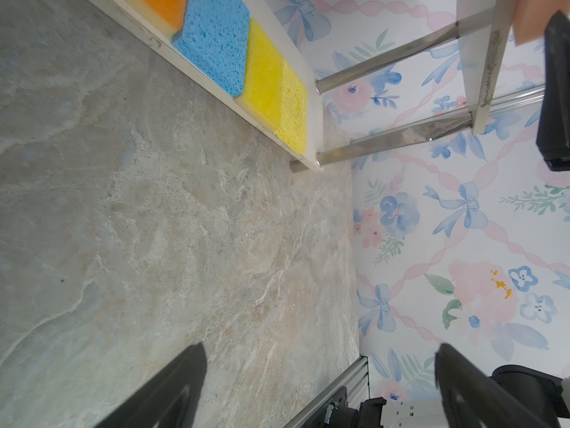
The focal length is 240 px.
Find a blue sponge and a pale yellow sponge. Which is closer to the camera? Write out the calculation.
Blue sponge: at (212, 37), depth ≈ 25.3 cm
Pale yellow sponge: at (290, 132), depth ≈ 37.3 cm
Depths: 25.3 < 37.3
Answer: blue sponge
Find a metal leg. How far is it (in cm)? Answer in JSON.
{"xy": [445, 34], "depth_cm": 40.9}
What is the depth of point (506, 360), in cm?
63.7
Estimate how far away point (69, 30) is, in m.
0.213
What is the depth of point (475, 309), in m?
0.692
